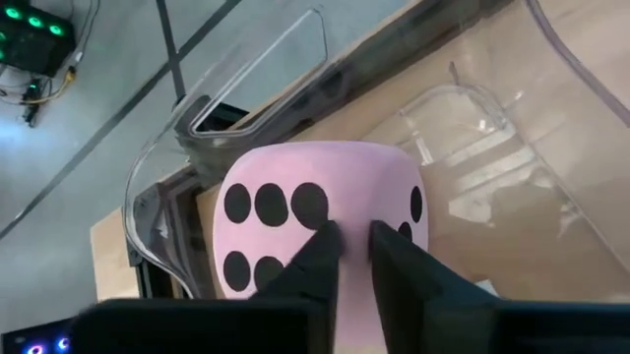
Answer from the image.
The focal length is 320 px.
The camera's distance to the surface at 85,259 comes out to 81 inches.
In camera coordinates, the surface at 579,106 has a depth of 6 inches.
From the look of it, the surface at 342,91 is 9 inches from the camera.
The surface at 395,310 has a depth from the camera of 3 inches.
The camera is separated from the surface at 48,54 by 97 inches.
